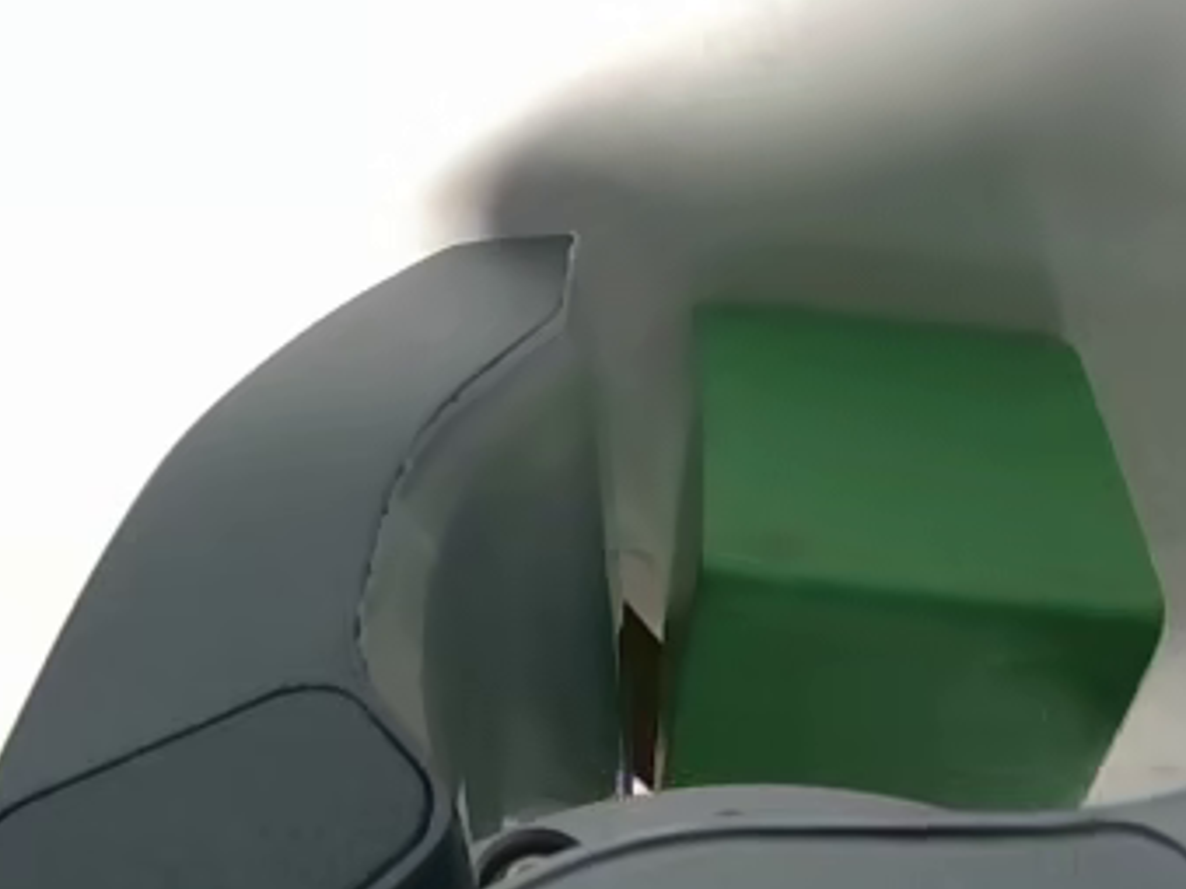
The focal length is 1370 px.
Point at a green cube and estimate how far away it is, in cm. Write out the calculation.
Location: (928, 610)
Edge pixels: (699, 546), (1156, 579)
Span in pixels = √((1156 - 699)² + (579 - 546)²) = 458 px
True span ≈ 3.8 cm
Distance from the camera = focal length × true span / span in pixels = 1370 × 3.8 / 458 = 11.4 cm
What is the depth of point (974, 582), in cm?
11.2
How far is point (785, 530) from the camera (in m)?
0.117
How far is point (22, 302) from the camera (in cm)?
15.3
